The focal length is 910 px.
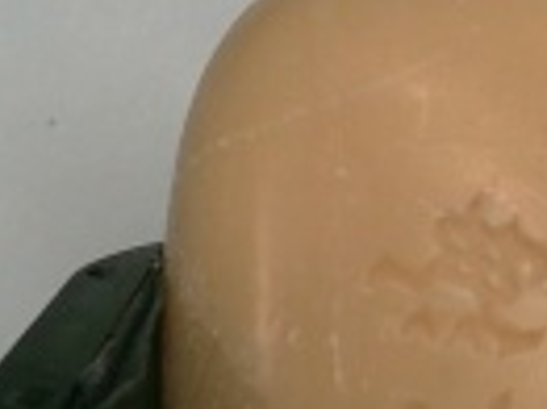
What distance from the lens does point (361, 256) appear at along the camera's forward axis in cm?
7.1

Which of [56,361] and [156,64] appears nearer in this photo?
[56,361]

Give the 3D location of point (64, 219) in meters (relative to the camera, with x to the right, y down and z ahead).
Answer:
(-0.043, 0.003, 0.197)

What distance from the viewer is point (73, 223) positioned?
19.6 centimetres

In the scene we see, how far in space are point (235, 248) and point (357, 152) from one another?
13 mm

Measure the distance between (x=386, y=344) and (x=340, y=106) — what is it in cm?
2.0

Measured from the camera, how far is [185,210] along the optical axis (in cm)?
8.1

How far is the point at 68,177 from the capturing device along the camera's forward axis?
0.20m

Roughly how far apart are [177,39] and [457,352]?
155 mm

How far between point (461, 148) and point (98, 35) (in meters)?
0.15

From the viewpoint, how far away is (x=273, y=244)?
74mm

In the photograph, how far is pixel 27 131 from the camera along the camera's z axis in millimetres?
204

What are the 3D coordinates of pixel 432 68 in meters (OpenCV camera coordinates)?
(0.013, -0.011, 0.076)

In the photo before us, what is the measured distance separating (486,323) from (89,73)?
0.513 ft

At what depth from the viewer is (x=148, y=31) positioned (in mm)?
212

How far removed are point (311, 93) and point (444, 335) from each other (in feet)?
0.08

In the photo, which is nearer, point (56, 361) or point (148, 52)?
point (56, 361)

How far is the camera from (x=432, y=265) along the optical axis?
70mm

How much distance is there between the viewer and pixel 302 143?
7.6 centimetres

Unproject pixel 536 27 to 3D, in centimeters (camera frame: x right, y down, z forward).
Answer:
(2.3, -1.6, 7.9)
